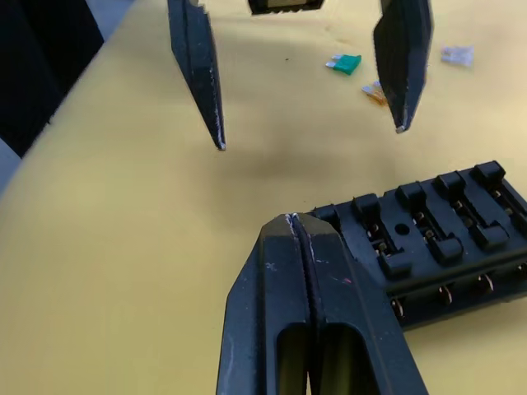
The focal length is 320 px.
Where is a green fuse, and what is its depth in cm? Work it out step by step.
Location: (347, 63)
Edge pixels: (326, 63), (357, 65)
Size in pixels = sqrt((357 - 326)**2 + (65 - 63)**2) = 31 px
Actual size ~ 2.0 cm
Depth = focal length * actual size / size in pixels = 320 * 2.0 / 31 = 20.6 cm
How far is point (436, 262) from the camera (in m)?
0.105
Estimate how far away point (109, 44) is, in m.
0.232
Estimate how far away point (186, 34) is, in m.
0.113
